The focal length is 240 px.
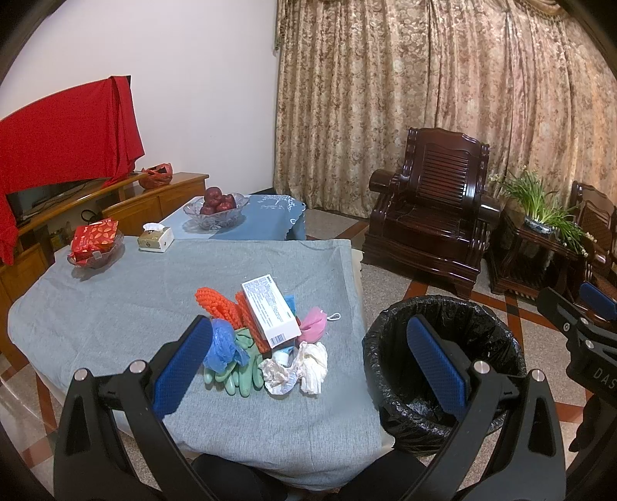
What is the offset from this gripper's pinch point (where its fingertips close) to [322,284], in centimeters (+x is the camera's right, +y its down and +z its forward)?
(2.8, 4.1, 43.1)

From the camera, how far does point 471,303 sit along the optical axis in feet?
1.45

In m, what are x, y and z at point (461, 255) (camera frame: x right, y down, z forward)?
(0.887, 0.016, 1.191)

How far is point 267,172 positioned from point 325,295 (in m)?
2.44

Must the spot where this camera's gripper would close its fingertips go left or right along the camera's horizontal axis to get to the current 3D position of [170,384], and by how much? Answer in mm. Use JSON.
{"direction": "left", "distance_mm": 52}

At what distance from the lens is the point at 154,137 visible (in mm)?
1390

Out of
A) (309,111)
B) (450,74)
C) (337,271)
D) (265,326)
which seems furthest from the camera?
(309,111)

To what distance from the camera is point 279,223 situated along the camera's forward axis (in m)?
0.95

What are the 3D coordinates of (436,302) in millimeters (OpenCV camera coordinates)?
(279, 110, 467)

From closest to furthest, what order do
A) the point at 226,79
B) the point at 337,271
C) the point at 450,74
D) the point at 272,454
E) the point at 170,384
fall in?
the point at 170,384
the point at 272,454
the point at 337,271
the point at 450,74
the point at 226,79

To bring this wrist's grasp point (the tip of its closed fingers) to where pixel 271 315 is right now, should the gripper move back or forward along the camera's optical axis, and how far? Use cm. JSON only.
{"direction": "forward", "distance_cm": 23.2}

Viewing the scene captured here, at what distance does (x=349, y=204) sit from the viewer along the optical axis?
2.42 metres

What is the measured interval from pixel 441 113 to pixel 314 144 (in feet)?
4.37

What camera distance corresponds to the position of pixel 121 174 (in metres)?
0.98

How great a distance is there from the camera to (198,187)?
1.52 metres

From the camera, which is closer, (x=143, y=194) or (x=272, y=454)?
(x=272, y=454)

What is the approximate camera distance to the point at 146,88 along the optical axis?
1136 mm

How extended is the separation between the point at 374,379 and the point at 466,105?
84.07 inches

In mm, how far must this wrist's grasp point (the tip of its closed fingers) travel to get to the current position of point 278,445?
252

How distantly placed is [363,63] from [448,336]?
239.2cm

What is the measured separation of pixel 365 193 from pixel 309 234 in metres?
0.76

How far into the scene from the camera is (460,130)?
1488 millimetres

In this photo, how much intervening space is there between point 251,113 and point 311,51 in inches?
38.31

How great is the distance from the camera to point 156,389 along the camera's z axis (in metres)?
0.06

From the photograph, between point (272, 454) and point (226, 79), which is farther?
point (226, 79)

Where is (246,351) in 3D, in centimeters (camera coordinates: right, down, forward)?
(-10.3, 16.0, 35.1)

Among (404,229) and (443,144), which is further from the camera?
(443,144)
